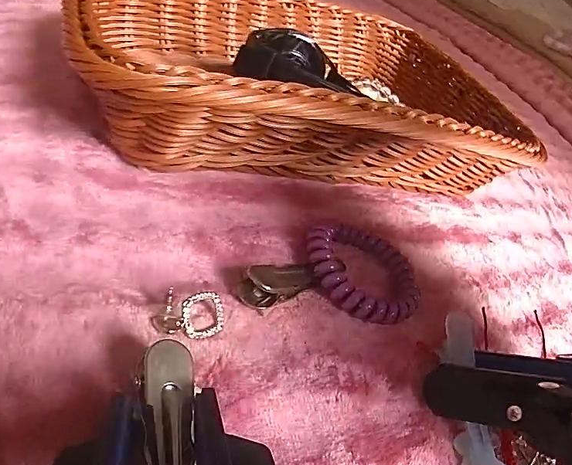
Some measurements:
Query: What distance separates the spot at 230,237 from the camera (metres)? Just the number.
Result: 0.193
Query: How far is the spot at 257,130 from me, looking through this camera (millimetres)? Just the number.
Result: 200
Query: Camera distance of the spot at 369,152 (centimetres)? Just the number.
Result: 24.3
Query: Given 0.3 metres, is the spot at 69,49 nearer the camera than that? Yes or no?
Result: yes
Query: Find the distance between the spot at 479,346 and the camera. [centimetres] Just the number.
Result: 20.3
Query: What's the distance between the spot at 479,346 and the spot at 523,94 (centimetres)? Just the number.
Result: 71.7
